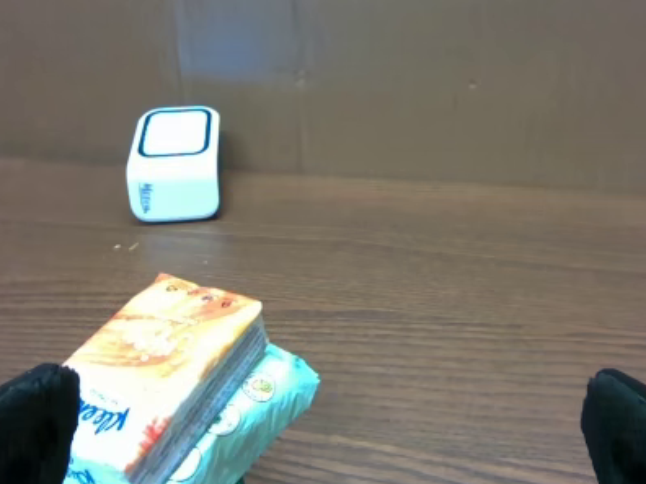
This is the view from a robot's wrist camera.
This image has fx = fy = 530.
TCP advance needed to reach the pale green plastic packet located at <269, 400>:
7.6 centimeters
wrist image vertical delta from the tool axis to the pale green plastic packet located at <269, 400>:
7.8 centimeters down
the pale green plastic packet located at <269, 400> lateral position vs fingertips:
2.4 centimeters to the left
